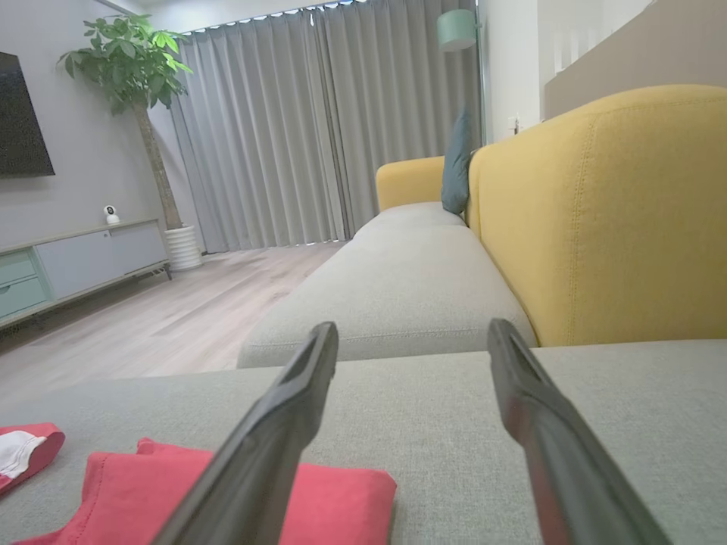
measured distance the spot at (464, 181) to the spot at (484, 524) (millimetres) ... 1709
the spot at (464, 181) distance from lens (millimetres) ... 1763
farthest of the spot at (347, 113) and the spot at (342, 506) ... spot at (347, 113)
the spot at (425, 511) → the spot at (347, 113) length (millimetres) ... 3841
further back: the spot at (279, 504) or the spot at (53, 370) ... spot at (53, 370)
the spot at (484, 524) camera depth (millimetres) ... 211
the spot at (425, 511) depth value (millimetres) ... 229
real distance the spot at (53, 370) to the spot at (279, 504) (millimetres) ... 2079
